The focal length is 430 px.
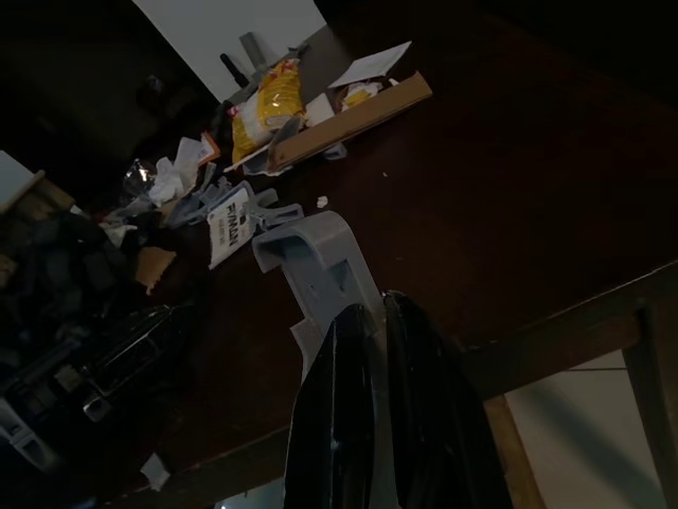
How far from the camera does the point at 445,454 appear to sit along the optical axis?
0.204 ft

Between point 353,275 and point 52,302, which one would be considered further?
point 52,302

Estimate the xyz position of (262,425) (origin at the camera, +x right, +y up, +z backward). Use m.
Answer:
(-0.037, -0.086, -0.204)

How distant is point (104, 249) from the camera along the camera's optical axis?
1.371ft

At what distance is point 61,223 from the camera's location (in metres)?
0.389

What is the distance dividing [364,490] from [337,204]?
0.252 m

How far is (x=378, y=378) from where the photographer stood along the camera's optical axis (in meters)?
0.097

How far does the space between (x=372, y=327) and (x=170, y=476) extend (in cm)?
17.0

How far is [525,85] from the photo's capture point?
10.59 inches

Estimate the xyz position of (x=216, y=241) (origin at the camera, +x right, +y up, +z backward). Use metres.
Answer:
(-0.112, 0.006, -0.393)

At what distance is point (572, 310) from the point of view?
16.1cm

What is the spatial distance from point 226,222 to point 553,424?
75.2 centimetres

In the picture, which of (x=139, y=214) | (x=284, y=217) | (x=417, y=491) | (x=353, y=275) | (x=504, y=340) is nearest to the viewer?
(x=417, y=491)

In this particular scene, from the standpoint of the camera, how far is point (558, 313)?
162 mm

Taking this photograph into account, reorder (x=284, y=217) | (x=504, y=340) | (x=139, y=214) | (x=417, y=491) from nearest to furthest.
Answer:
(x=417, y=491) < (x=504, y=340) < (x=284, y=217) < (x=139, y=214)

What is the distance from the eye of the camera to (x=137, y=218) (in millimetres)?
513

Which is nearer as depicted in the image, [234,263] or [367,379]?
[367,379]

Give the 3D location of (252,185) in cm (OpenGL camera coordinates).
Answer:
(-8.7, 6.3, -43.4)

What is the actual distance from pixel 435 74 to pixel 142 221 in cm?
36.6

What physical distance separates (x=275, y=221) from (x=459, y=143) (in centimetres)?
14.3

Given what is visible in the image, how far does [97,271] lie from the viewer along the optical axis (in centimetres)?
39.7

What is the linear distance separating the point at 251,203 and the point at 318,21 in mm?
639

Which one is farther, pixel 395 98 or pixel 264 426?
pixel 395 98
